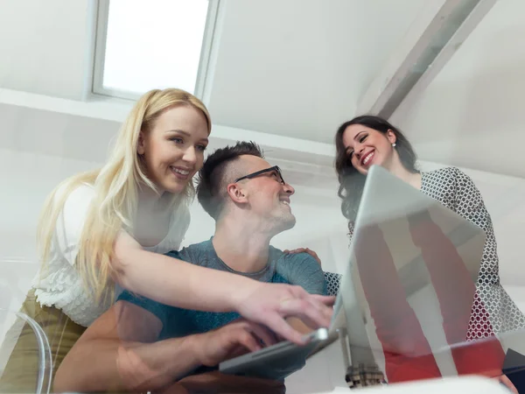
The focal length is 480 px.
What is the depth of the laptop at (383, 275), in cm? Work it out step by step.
Edge pixels: (380, 166), (223, 372)
Physical size: about 27.1 cm
Apparent size = sqrt((380 - 223)^2 + (372 - 166)^2) = 259 px
Distance from the camera = focal length * physical size / apparent size = 480 * 27.1 / 259 = 50.2 cm
